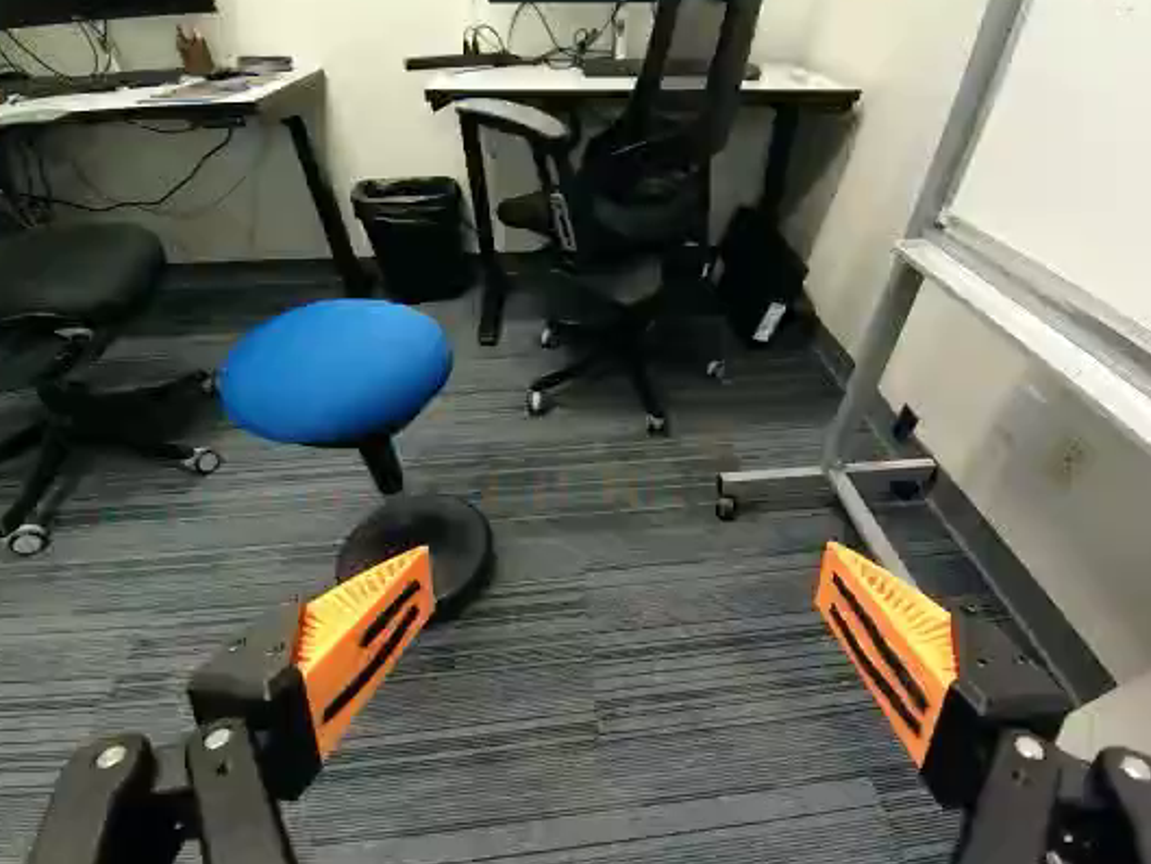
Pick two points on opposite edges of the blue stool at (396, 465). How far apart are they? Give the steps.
Real span ≈ 60.6 cm
Edge pixels: (294, 311), (479, 588)
Span in the image = √((479 − 294)² + (588 − 311)²) = 333 px
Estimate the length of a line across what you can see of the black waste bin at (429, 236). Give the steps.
Real span ≈ 33.4 cm
Edge pixels: (372, 245), (462, 231)
Span in the image = √((462 − 372)² + (245 − 231)²) = 91 px
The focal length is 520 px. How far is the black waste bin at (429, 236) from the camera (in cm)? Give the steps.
Distance = focal length × real span ÷ span in the image = 520 × 33.4 ÷ 91 = 190.9 cm
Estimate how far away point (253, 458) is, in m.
1.419
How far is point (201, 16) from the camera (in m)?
1.585
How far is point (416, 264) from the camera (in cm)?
200.1
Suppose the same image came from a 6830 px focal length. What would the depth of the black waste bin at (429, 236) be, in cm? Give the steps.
Distance = focal length × real span ÷ span in the image = 6830 × 33.4 ÷ 91 = 2506.8 cm
